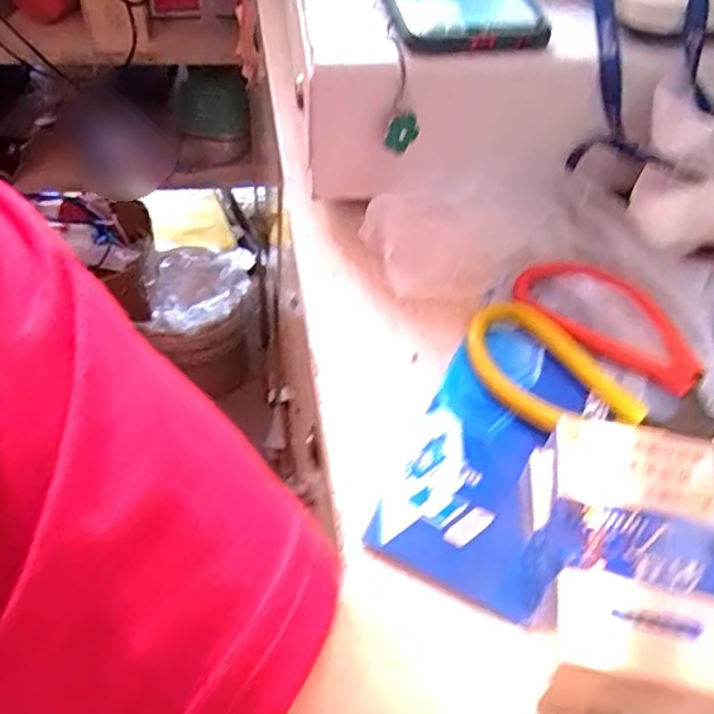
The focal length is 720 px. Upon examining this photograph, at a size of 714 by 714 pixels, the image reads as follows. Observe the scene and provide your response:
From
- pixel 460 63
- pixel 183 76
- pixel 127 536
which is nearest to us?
pixel 127 536

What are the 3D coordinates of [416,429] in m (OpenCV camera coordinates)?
(0.026, 0.031, 0.317)

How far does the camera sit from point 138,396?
162 millimetres

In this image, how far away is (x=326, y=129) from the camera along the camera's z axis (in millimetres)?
364

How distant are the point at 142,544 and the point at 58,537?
0.053 feet

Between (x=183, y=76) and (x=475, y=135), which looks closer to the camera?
(x=475, y=135)

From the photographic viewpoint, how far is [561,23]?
0.39m

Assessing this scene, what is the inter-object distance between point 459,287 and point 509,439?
8.3 centimetres

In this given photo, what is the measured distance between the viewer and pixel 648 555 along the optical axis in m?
0.24

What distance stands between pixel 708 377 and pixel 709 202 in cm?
9.4

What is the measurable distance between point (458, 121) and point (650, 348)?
0.14 m

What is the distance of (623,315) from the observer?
0.35 m

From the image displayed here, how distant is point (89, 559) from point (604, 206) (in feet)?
1.05

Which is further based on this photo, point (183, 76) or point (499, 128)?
point (183, 76)

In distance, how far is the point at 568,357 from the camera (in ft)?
1.12

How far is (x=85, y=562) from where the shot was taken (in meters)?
0.14

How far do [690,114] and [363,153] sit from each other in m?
0.16

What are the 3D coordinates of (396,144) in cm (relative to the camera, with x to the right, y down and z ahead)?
(2.0, -10.9, 36.4)

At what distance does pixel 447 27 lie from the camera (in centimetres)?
35.5

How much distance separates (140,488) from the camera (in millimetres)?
152

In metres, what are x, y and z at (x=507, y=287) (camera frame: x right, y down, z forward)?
(0.077, -0.036, 0.372)

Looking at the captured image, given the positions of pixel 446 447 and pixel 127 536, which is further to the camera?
pixel 446 447

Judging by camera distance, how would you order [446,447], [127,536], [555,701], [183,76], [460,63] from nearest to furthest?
[127,536], [555,701], [446,447], [460,63], [183,76]
